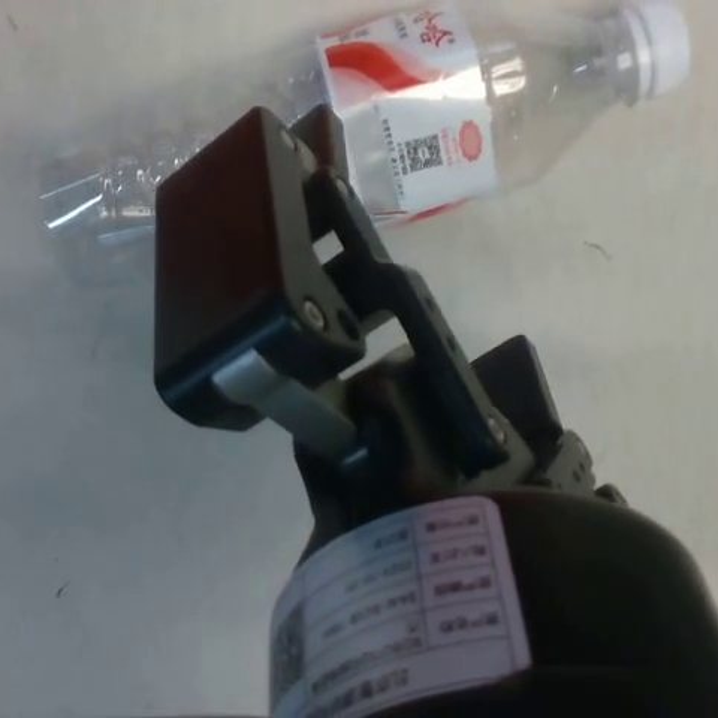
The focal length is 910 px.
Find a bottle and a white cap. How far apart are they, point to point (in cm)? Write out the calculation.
Bottle: at (458, 103), depth ≈ 29.5 cm
White cap: at (658, 26), depth ≈ 30.3 cm
Difference across the image ≈ 7.3 cm
Depth difference = 30.3 - 29.5 = 0.8 cm
Distance = √(difference across the image² + depth difference²) = √(7.3² + 0.8²) = 7.3 cm
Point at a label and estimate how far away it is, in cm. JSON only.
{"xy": [409, 66], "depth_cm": 29.4}
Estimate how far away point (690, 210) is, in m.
0.393
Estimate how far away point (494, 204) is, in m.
0.383
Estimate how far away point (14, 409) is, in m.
0.431
